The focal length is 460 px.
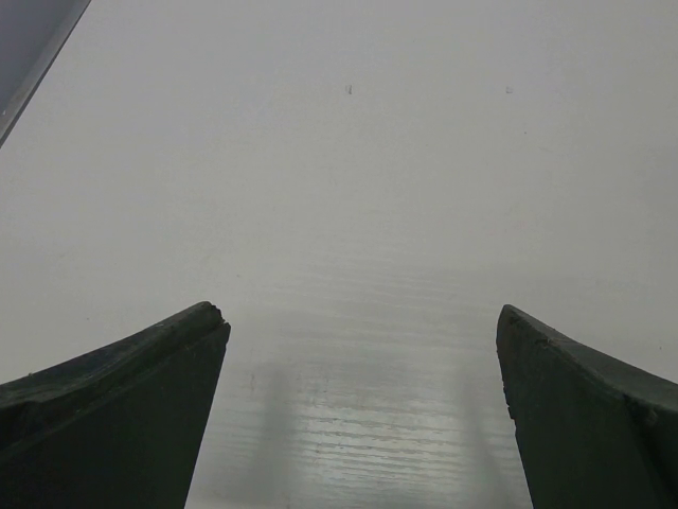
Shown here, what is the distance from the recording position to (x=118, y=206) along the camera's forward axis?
0.24m

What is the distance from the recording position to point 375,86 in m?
0.27

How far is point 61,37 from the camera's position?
327mm

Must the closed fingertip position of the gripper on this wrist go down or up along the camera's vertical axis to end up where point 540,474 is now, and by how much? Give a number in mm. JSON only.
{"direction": "down", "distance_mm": 34}

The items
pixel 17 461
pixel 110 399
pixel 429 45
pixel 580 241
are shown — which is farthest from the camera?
pixel 429 45

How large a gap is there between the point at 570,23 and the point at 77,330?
1.074ft

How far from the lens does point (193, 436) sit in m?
0.12

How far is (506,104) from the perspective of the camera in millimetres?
254

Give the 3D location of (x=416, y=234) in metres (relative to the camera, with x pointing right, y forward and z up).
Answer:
(0.038, 0.219, 0.009)

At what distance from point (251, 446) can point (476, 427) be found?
0.09 m

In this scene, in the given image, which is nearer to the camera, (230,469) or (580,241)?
(230,469)

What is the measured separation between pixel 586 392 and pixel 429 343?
0.11 m

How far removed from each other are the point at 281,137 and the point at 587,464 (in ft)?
0.72

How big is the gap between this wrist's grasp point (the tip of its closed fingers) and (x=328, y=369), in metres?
0.05

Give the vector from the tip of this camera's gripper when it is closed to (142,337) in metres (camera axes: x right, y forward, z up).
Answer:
(-0.053, -0.037, -0.001)

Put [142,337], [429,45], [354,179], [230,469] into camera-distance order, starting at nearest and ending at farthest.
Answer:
[142,337] → [230,469] → [354,179] → [429,45]

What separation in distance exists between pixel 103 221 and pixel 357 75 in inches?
6.39

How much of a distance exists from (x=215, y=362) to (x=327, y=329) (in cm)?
6.7

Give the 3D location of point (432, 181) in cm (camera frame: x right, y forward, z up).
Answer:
(4.8, 23.3, 3.7)

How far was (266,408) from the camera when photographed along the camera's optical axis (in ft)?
0.61

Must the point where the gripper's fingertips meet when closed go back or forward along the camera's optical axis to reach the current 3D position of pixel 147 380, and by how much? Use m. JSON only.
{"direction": "back", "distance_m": 0.049}

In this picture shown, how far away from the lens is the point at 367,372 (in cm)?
18.9

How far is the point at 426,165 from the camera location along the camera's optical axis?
0.24 meters

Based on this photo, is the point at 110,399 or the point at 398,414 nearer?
the point at 110,399

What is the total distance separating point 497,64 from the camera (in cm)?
27.0

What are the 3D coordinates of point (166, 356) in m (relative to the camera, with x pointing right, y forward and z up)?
(-0.040, 0.109, -0.024)

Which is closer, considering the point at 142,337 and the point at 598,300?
the point at 142,337
